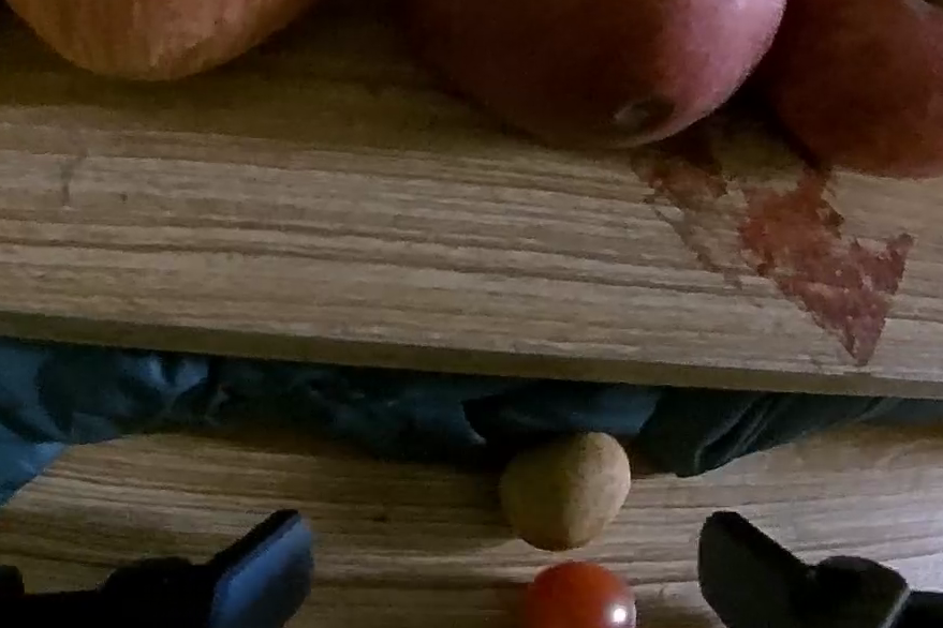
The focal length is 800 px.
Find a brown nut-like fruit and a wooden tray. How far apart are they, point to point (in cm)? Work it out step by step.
Brown nut-like fruit: at (562, 490), depth ≈ 16.5 cm
Wooden tray: at (306, 200), depth ≈ 12.5 cm
Difference across the image ≈ 7.1 cm
Depth difference = 16.5 - 12.5 = 4.0 cm
Distance = √(difference across the image² + depth difference²) = √(7.1² + 4.0²) = 8.1 cm
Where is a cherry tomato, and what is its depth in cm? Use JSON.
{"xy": [580, 611], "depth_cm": 16.0}
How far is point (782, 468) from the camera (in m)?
0.210
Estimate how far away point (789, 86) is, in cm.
14.3
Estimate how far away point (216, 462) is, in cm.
16.8
